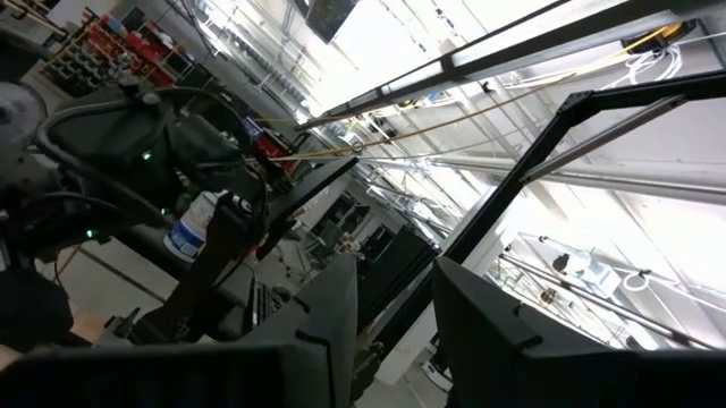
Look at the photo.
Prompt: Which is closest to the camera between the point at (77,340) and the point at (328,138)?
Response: point at (77,340)

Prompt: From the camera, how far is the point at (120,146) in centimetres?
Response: 27.8

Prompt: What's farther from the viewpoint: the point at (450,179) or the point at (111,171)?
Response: point at (450,179)

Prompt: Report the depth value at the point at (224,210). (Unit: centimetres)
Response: 62.2

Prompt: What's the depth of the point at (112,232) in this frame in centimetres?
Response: 33.3

